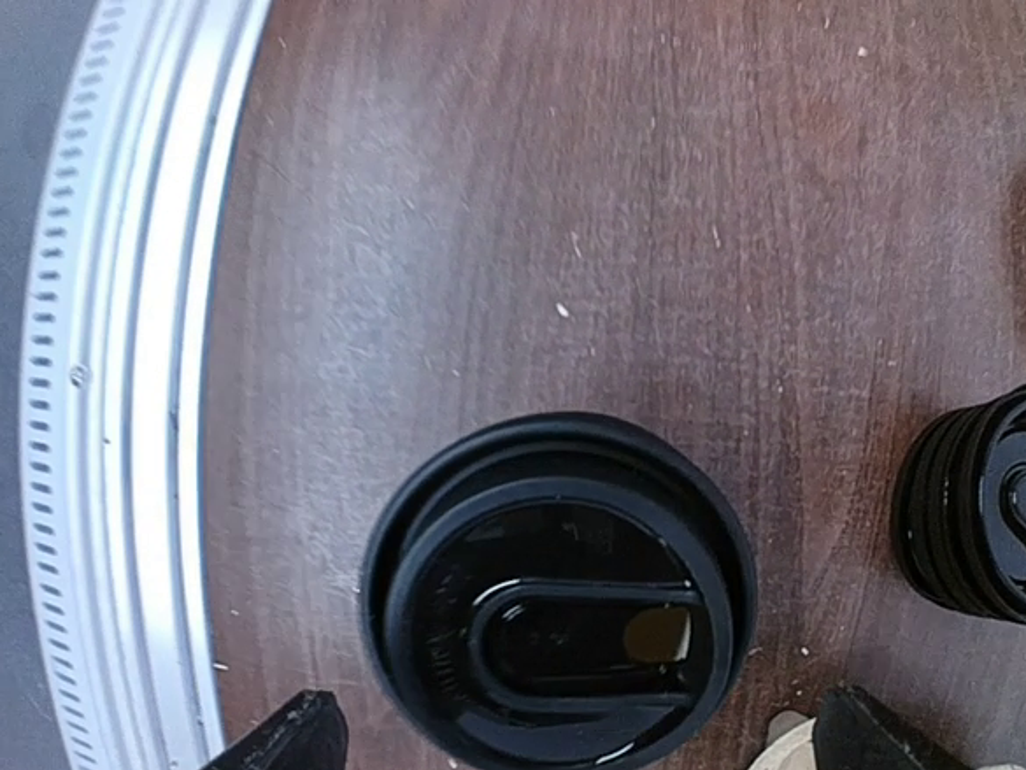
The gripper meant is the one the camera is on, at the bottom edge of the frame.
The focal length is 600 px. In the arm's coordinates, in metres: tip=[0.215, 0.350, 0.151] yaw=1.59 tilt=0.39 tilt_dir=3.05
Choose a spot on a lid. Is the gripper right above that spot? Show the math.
Lid: at (558, 583)
Going straight down, the gripper lands at: (575, 690)
Gap right in the picture ~ -0.003 m
Gap up in the picture ~ 0.023 m
Picture right, in the arm's axes = (cos(yaw), sin(yaw)) = (cos(1.59), sin(1.59)) = (-0.019, 1.000)
Picture up, in the arm's axes = (-sin(yaw), cos(yaw)) = (-1.000, -0.019)
Move = gap right * picture right + gap up * picture up = -0.003 * (-0.019, 1.000) + 0.023 * (-1.000, -0.019) = (-0.023, -0.003) m
Goal = tip + move = (0.215, 0.350) + (-0.023, -0.003) = (0.192, 0.347) m
Distance to move = sqrt((-0.023)**2 + (-0.003)**2) = 0.023 m
Lined up (within 0.02 m)? 0.023 >= 0.02, so no
